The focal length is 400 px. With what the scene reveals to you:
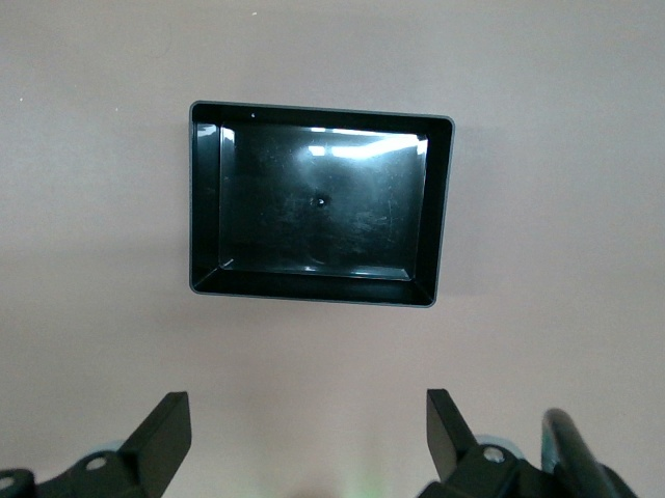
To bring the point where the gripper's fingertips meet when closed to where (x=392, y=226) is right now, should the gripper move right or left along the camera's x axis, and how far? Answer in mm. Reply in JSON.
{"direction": "right", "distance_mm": 96}

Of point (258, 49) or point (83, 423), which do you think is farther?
point (83, 423)

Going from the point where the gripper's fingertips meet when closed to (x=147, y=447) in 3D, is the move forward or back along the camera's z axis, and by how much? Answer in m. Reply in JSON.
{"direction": "back", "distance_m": 0.049}

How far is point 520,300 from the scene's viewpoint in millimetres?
624

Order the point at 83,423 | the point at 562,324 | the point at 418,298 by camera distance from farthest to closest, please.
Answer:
1. the point at 83,423
2. the point at 562,324
3. the point at 418,298

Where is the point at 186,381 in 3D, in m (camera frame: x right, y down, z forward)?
(-0.246, 0.217, 0.662)

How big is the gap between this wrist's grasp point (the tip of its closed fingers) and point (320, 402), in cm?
53.5

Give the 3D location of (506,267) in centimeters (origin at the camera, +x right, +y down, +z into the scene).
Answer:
(26.3, 2.5, 61.5)

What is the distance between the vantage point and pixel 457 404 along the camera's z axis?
658 millimetres

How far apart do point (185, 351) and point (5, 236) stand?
331 millimetres

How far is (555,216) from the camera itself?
59.9 centimetres

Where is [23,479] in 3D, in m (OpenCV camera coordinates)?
(-0.075, 0.055, 0.096)

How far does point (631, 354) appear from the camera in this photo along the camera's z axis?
0.636 metres

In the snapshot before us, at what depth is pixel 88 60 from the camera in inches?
22.55

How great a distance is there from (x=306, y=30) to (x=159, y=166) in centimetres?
29.0

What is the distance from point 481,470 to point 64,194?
695mm

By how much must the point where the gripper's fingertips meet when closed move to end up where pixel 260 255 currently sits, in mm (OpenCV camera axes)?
(-104, -52, 452)

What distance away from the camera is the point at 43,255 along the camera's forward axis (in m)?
0.628

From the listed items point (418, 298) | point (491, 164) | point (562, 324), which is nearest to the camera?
point (418, 298)

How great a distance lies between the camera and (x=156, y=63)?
0.572m

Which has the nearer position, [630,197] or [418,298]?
[418,298]

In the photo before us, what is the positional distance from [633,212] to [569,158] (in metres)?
0.129

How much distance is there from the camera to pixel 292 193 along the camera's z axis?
598mm

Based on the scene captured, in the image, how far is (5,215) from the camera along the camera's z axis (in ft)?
2.024

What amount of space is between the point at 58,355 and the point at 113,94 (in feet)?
1.410

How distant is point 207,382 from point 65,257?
0.979 feet

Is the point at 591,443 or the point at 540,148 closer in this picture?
the point at 540,148
